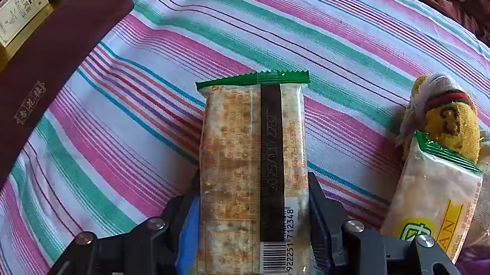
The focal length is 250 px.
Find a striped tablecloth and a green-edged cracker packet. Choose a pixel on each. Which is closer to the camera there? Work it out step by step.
Striped tablecloth: at (296, 14), depth ≈ 19.5 cm
Green-edged cracker packet: at (254, 174), depth ≈ 10.0 cm
Comparison: 10.0 < 19.5
Closer: green-edged cracker packet
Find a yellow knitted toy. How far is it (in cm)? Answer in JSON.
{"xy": [452, 120], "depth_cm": 9.5}
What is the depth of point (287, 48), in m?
0.173
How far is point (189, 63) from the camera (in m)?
0.162
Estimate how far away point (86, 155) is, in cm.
12.3
